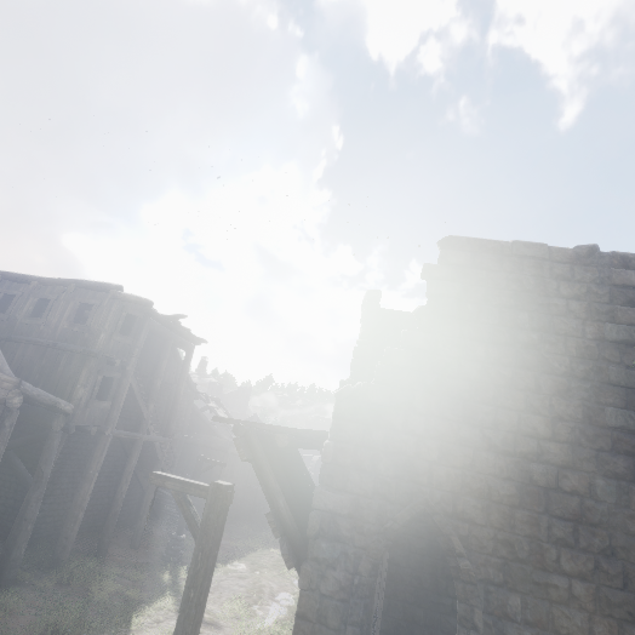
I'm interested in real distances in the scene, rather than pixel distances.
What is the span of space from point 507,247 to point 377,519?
20.5ft

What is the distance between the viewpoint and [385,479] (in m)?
7.46

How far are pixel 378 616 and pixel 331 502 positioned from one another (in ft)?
7.98

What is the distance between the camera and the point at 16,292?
1764 centimetres

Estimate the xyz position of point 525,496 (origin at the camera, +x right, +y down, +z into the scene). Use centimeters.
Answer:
(369, 316, 710)

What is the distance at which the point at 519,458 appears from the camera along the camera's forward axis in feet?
23.9

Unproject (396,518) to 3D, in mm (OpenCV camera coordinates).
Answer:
(1422, 3573, 7181)

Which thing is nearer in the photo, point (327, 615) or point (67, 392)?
point (327, 615)

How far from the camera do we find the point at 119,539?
19.9m

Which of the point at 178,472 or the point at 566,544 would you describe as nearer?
the point at 566,544

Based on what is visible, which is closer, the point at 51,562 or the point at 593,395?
the point at 593,395

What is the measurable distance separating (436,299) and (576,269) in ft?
9.94

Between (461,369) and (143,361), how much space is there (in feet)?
61.6

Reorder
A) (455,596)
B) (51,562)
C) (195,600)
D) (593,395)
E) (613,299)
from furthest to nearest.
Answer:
(51,562) > (455,596) > (613,299) > (593,395) > (195,600)

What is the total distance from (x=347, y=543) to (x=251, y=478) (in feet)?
92.2

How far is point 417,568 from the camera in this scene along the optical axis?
38.5 feet

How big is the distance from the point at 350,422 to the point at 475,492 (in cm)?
252

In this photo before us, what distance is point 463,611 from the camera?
22.3 feet

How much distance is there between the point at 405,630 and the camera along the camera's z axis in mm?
11306

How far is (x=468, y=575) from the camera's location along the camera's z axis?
6815 mm

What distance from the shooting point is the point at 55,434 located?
45.6 feet

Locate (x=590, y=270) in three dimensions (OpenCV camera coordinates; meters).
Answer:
(5.83, -1.01, 8.24)

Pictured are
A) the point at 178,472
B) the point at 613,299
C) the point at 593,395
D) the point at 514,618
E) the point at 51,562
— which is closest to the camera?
the point at 514,618
